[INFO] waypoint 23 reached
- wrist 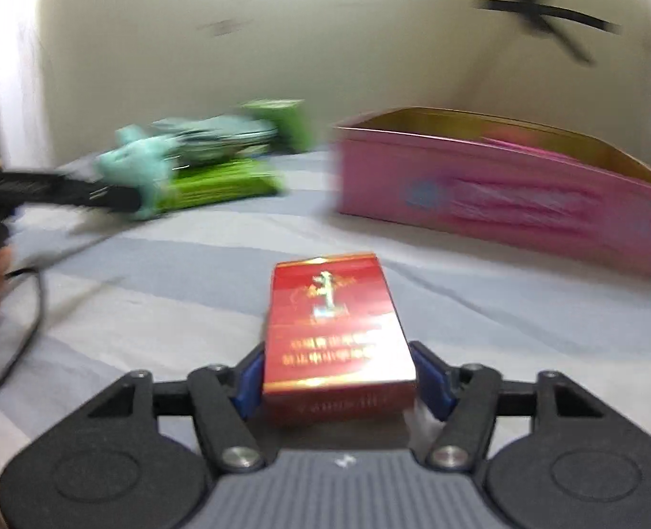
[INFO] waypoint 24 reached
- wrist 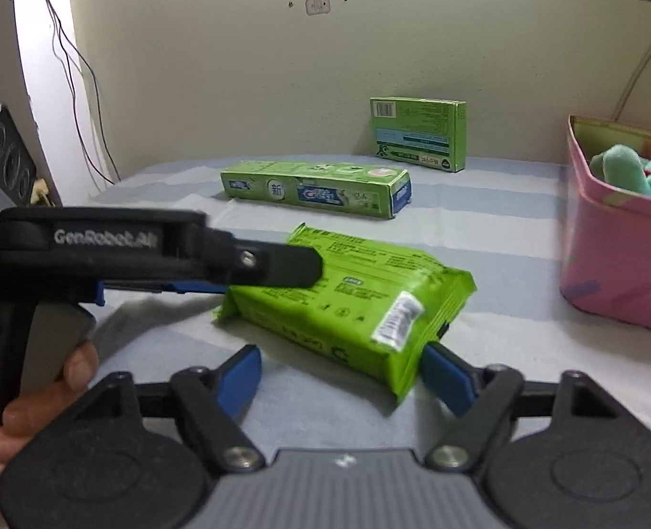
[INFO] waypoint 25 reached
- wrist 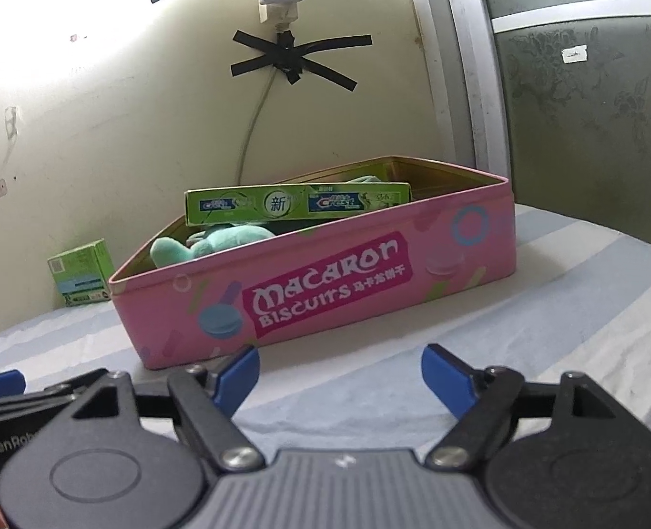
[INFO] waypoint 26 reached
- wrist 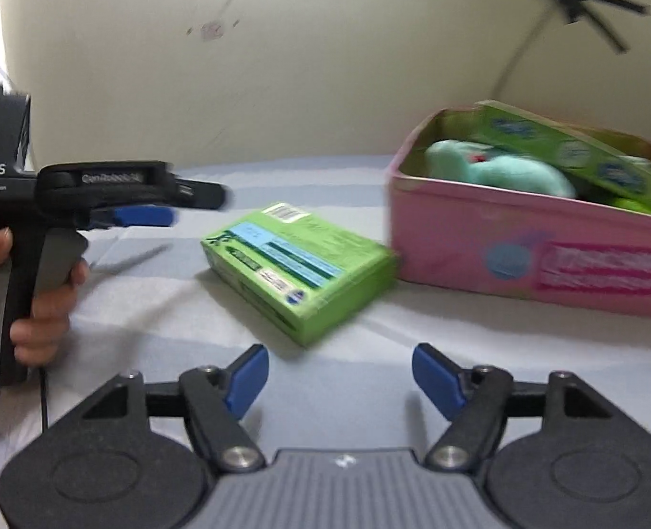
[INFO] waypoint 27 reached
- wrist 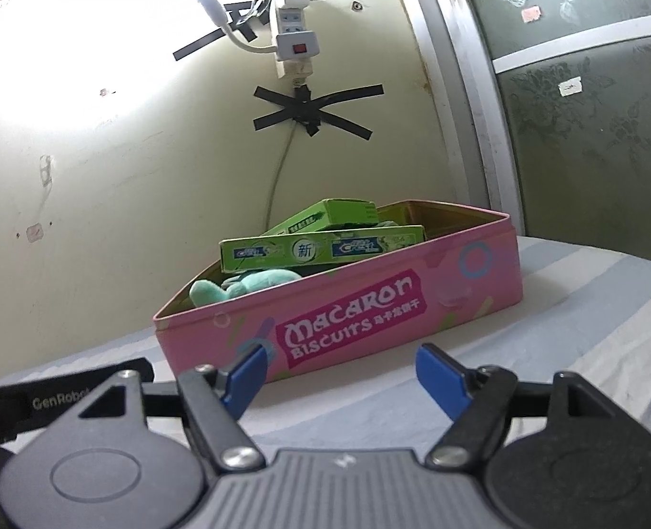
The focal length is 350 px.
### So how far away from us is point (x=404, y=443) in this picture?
15.9 centimetres

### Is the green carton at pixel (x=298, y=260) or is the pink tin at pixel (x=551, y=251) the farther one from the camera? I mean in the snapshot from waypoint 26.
the green carton

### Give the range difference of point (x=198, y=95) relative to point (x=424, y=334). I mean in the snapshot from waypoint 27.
22.5 centimetres

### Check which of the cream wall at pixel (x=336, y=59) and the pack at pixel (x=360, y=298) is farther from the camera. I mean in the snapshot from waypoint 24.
the cream wall

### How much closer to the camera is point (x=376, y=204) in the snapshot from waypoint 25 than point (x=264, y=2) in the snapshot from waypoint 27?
14.3 centimetres

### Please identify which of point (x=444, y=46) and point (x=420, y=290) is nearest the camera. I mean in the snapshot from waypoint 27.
point (x=420, y=290)

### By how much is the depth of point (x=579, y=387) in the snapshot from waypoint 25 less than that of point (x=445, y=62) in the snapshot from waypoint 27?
46.3 centimetres

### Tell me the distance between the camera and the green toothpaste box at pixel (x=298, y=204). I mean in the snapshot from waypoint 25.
29.3 centimetres

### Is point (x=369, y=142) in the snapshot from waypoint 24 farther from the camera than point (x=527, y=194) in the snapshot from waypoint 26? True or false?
true

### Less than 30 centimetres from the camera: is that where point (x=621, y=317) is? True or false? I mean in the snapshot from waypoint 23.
true

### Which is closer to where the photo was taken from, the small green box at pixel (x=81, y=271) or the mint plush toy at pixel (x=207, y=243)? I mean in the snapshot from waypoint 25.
the mint plush toy

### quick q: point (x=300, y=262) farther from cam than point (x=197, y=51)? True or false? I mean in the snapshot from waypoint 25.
false

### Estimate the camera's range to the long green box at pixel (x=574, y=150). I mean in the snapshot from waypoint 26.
20.0 centimetres

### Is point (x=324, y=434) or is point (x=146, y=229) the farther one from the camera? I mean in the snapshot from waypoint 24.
point (x=324, y=434)

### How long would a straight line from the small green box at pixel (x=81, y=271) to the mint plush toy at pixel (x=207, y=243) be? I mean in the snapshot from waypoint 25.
27.2 centimetres

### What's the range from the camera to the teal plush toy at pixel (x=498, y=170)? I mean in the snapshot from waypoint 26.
20.7 centimetres

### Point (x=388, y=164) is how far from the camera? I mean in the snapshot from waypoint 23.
25.5 centimetres

